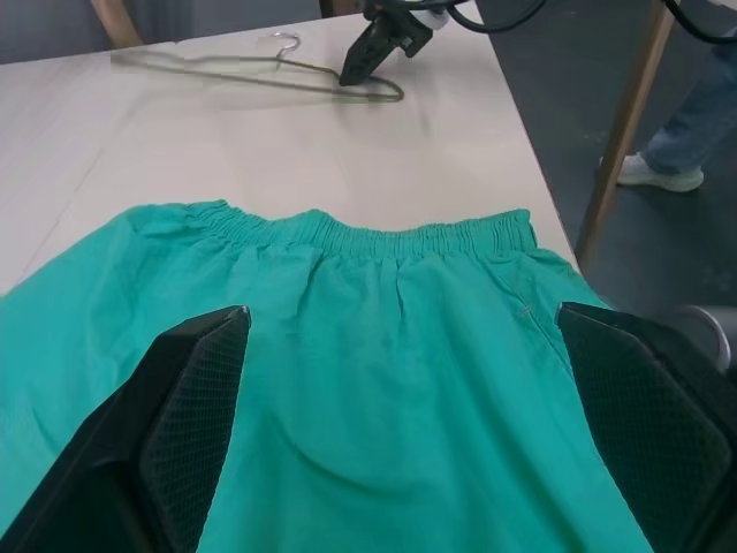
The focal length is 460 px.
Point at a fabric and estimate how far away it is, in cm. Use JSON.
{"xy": [410, 419], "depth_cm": 20.3}
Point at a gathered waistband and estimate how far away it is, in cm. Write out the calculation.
Position in the image: (500, 233)
Opposite edges: (208, 226), (534, 236)
Size in pixels = √((534 - 208)² + (236 - 226)²) = 326 px
Physical size ≈ 19.9 cm
Depth = focal length × physical size / size in pixels = 460 × 19.9 / 326 = 28.1 cm
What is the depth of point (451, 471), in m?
0.188
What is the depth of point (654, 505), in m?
0.071
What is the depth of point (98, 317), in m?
0.257
